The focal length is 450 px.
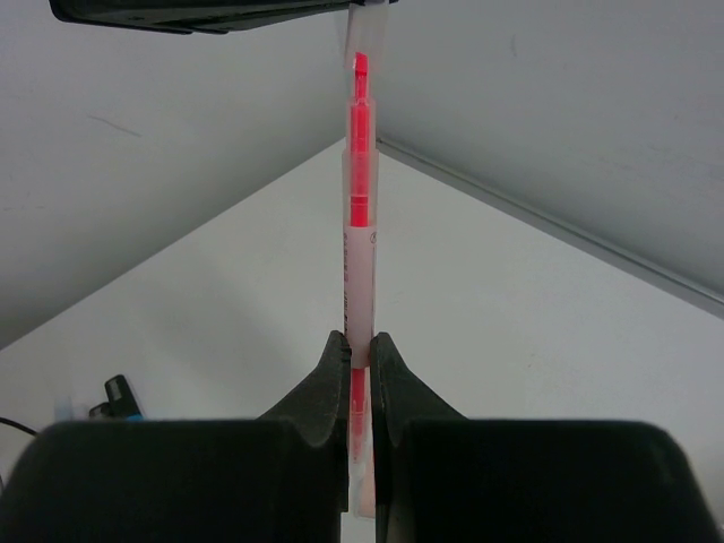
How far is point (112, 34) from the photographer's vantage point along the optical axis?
1.952ft

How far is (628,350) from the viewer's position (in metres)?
0.496

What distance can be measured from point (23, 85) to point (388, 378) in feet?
2.266

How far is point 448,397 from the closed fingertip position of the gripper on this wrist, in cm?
36.5

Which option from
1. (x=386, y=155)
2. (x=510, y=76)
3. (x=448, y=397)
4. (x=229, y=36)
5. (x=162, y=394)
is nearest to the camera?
(x=448, y=397)

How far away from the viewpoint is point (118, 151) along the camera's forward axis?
0.675 m

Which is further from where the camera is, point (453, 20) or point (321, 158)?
point (321, 158)

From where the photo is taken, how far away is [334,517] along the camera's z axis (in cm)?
6.2

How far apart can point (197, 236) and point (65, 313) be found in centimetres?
21.4

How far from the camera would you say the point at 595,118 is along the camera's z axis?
0.564 meters

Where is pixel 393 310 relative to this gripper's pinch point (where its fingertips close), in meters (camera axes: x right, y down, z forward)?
(0.034, 0.023, 0.421)

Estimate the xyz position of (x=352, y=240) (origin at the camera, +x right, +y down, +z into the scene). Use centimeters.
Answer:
(-0.4, -0.9, 12.3)

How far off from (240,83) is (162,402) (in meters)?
0.531

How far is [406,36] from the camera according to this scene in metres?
0.717

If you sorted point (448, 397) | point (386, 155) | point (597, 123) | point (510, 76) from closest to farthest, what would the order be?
point (448, 397) → point (597, 123) → point (510, 76) → point (386, 155)

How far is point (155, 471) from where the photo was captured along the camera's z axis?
0.105 ft

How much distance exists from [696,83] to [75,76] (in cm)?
75.4

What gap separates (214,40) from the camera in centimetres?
68.8

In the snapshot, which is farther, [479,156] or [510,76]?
[479,156]

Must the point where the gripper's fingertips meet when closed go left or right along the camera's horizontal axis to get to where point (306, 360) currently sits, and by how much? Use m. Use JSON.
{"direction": "left", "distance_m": 0.072}

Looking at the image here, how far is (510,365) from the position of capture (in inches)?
19.68

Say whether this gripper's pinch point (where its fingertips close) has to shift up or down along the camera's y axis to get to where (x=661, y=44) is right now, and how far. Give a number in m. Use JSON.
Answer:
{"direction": "up", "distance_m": 0.268}

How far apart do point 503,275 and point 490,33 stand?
33.3cm

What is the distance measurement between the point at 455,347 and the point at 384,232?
221 millimetres

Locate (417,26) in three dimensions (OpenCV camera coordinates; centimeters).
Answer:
(7.8, -38.6, 68.8)

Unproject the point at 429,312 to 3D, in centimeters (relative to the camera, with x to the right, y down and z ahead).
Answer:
(7.8, 4.8, 56.2)

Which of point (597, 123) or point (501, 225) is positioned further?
point (501, 225)
